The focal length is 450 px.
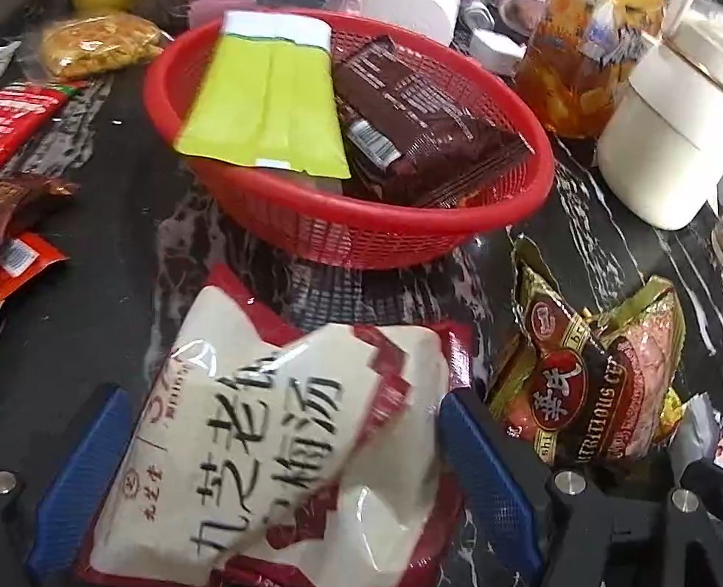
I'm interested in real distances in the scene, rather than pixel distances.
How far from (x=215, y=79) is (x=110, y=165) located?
0.091 meters

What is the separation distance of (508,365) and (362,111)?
0.384 feet

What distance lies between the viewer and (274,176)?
0.412ft

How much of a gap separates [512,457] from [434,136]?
0.125 m

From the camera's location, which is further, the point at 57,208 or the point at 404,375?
the point at 57,208

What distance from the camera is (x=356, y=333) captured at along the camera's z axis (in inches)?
4.25

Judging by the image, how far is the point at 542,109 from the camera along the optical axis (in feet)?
1.045

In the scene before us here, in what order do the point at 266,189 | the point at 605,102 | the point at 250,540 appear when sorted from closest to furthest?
the point at 250,540 → the point at 266,189 → the point at 605,102

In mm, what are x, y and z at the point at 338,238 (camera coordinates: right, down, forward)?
(-7, -18, 150)

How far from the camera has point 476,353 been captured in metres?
0.182

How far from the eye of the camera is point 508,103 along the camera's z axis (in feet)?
0.696

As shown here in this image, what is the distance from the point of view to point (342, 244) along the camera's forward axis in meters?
0.155

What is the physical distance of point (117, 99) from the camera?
0.751 ft

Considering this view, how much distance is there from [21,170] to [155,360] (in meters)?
0.137

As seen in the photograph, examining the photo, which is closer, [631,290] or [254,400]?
[254,400]

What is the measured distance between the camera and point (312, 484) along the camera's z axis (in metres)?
0.095

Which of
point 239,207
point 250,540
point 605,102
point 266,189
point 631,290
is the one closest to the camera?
point 250,540

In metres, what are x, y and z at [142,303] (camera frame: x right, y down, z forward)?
(-0.082, 0.005, 0.156)

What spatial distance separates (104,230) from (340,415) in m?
0.139

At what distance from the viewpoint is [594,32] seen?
253 mm

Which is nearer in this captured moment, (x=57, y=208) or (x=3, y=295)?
(x=3, y=295)

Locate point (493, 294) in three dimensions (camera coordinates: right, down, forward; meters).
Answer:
(0.062, 0.001, 0.205)

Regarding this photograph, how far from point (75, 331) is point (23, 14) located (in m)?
0.407
